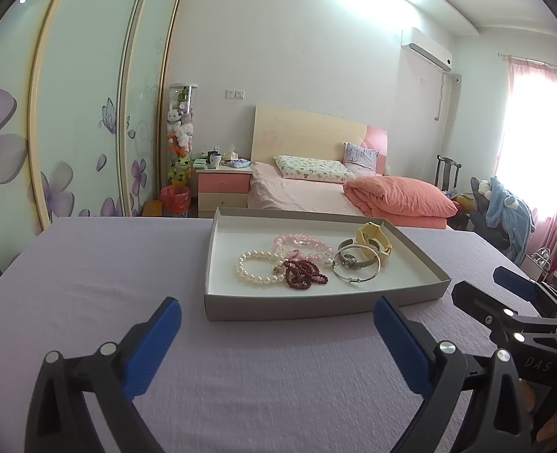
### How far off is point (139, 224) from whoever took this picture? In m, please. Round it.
0.4m

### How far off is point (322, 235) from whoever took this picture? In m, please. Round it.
0.4m

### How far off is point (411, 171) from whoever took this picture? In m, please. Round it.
2.7m

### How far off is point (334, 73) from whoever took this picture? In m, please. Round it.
2.0m

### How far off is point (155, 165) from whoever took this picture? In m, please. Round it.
1.9m

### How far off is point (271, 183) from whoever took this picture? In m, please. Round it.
1.7m

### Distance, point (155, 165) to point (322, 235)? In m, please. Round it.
2.0m

